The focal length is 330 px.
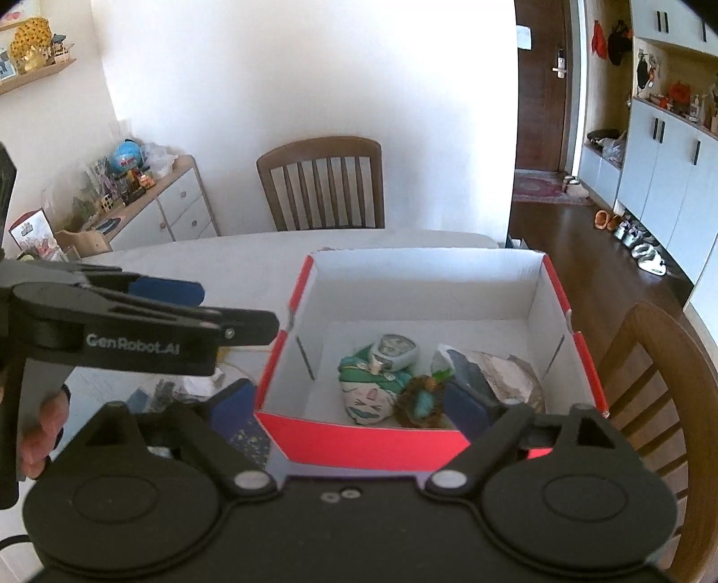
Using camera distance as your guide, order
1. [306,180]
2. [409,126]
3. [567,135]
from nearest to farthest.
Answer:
[409,126] → [306,180] → [567,135]

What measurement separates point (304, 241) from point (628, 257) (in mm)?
2098

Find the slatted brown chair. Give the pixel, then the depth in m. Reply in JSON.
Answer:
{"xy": [323, 184], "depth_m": 1.191}

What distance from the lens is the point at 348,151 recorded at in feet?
3.487

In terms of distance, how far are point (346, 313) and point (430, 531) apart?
393 millimetres

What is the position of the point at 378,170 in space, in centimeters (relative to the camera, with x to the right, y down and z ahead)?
(9.2, -46.9, 108.2)

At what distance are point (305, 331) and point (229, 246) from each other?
0.377 metres

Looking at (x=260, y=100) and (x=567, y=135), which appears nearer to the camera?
(x=260, y=100)

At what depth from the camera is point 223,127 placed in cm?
109.2

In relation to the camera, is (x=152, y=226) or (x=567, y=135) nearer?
(x=152, y=226)

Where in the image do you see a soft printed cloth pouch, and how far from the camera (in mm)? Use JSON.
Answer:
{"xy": [366, 393], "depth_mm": 311}

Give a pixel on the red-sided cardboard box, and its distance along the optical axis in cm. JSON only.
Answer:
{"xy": [359, 437], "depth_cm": 23.2}

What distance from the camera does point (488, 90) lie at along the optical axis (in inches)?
36.13

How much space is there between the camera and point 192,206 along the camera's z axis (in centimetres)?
120.4

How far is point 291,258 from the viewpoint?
576 millimetres

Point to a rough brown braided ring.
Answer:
[418, 402]

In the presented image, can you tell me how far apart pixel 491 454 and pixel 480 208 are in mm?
1354

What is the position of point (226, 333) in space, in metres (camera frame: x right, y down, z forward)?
(-0.054, 0.012, 0.136)

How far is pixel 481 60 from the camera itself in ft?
2.767

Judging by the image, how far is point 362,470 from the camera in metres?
0.298

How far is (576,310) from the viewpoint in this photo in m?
1.353
